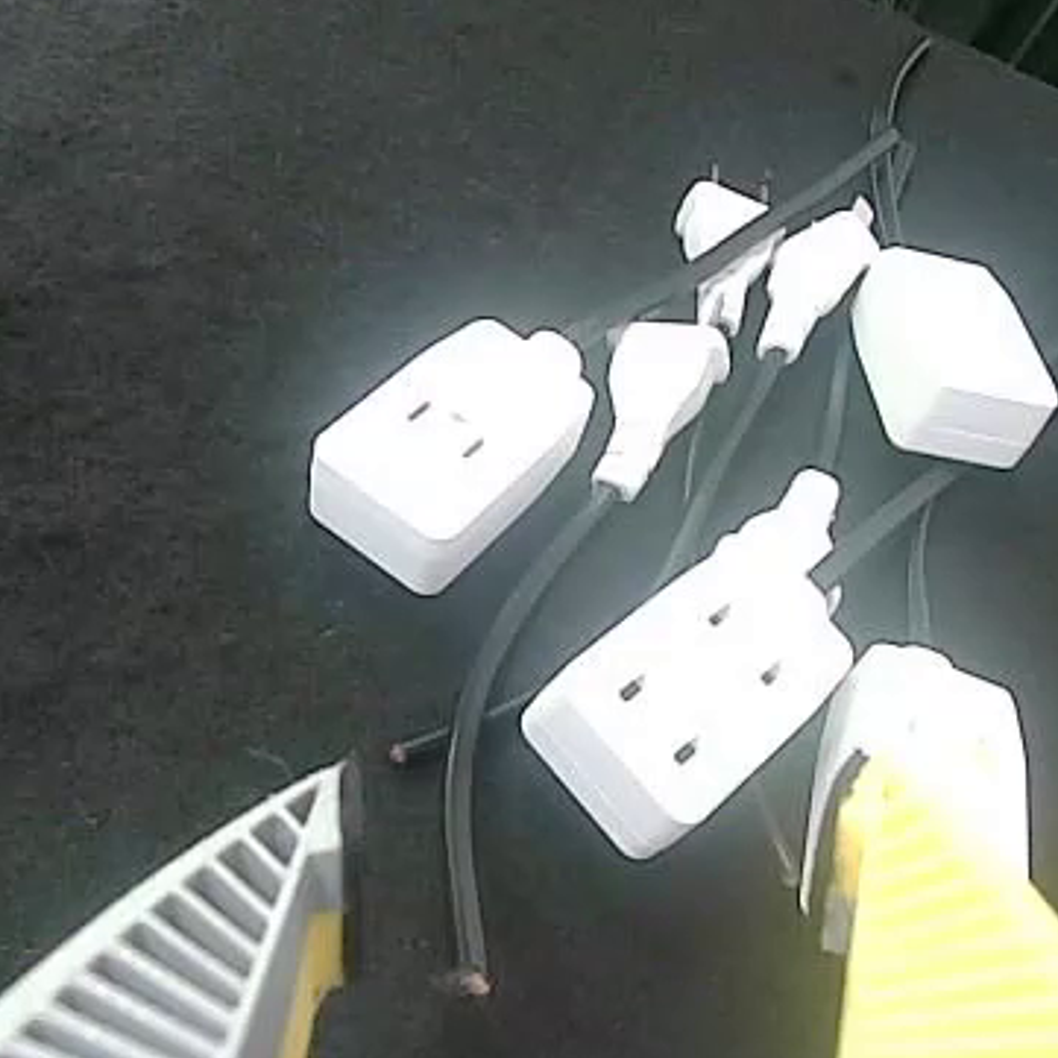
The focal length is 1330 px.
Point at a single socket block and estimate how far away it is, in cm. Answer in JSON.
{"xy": [452, 455], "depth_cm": 22.4}
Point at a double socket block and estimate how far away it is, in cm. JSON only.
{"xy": [693, 704], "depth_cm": 19.6}
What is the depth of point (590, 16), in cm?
35.4
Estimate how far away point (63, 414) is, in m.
0.24
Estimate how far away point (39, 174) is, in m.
0.27
